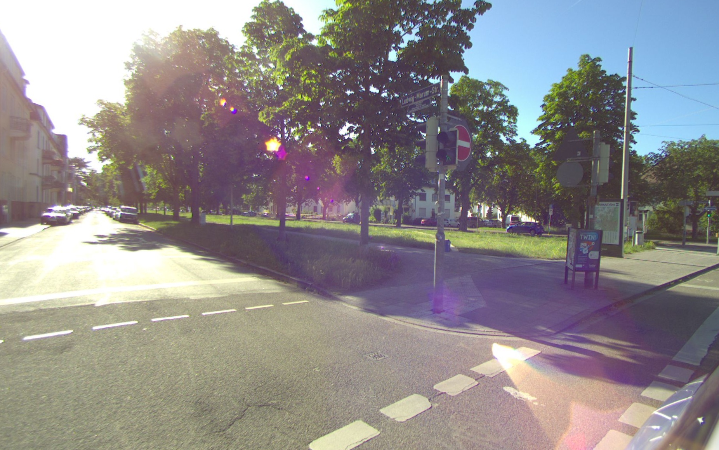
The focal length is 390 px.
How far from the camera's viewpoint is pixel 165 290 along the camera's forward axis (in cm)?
746

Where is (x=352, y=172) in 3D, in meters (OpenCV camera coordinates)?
(-0.99, -7.09, 53.75)

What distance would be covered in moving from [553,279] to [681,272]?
5.29 metres

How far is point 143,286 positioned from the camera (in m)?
7.76

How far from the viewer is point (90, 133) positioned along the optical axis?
94.1 ft

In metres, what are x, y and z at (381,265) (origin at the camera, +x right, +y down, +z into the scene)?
(0.56, 1.02, 10.07)

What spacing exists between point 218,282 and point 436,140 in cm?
549

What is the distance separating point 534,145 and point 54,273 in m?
32.2

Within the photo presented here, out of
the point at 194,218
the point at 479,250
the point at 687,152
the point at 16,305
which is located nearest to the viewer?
the point at 16,305

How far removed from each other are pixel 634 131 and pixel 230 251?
30.0 m

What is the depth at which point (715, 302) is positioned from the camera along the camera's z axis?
7.43 meters

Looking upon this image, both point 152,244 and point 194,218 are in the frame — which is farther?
point 194,218

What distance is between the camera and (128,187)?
65.0m

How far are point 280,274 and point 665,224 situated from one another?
6467 cm

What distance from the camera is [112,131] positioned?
1113 inches

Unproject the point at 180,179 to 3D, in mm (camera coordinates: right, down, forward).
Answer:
(-15848, -3846, 33935)

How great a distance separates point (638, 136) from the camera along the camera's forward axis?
93.9 feet

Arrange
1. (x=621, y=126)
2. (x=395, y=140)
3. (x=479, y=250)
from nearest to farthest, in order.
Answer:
(x=395, y=140)
(x=479, y=250)
(x=621, y=126)

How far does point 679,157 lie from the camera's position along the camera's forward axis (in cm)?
3691

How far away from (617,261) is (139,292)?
14.3 metres

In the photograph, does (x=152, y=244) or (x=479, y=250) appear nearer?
(x=479, y=250)

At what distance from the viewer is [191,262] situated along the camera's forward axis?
11412mm

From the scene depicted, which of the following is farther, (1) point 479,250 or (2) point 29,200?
(2) point 29,200
